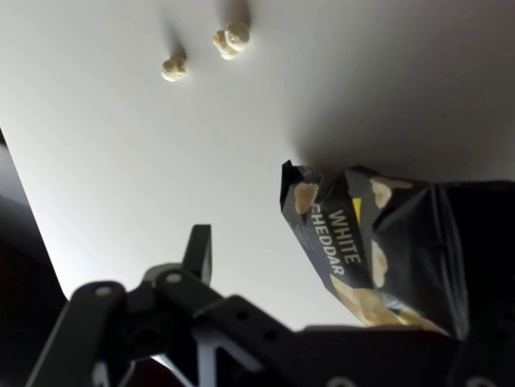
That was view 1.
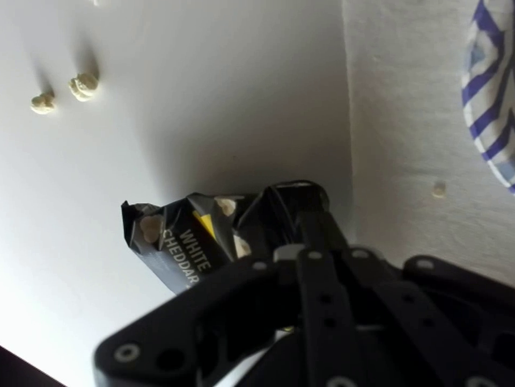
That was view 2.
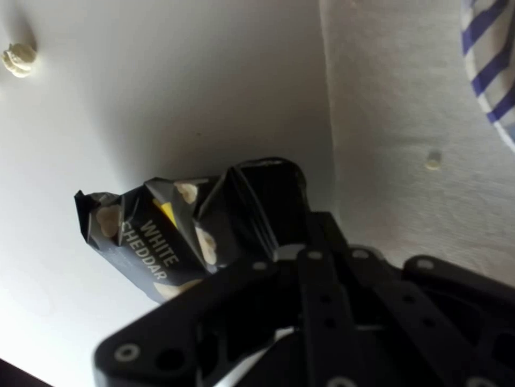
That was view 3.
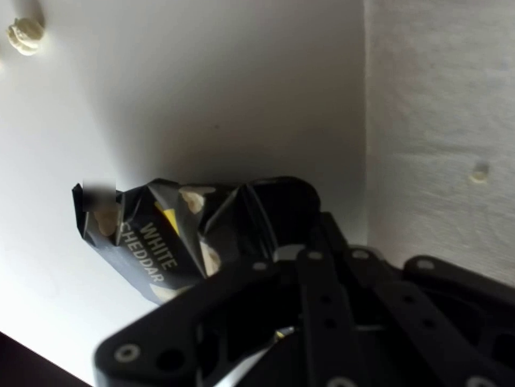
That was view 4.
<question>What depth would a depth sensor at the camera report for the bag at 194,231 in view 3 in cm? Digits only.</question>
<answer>19.0</answer>
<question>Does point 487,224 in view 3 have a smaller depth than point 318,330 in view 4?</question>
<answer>Nope</answer>
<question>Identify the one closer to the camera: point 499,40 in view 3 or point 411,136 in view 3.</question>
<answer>point 499,40 in view 3</answer>
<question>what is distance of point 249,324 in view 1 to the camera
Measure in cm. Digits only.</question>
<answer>8.8</answer>
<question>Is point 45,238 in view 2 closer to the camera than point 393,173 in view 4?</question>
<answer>Nope</answer>
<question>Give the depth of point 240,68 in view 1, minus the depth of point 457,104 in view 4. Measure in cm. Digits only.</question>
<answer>8.4</answer>
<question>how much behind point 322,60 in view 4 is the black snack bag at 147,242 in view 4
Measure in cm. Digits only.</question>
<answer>3.8</answer>
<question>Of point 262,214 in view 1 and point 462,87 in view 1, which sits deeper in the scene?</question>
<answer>point 262,214 in view 1</answer>
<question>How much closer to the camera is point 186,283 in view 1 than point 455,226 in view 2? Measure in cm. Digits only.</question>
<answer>10.9</answer>
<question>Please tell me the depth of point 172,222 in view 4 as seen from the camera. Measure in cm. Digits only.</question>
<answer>20.5</answer>
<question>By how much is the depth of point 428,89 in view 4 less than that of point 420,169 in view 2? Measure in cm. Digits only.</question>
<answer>5.8</answer>
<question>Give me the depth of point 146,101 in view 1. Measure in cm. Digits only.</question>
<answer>29.4</answer>
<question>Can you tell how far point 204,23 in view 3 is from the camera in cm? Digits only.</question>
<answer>19.2</answer>
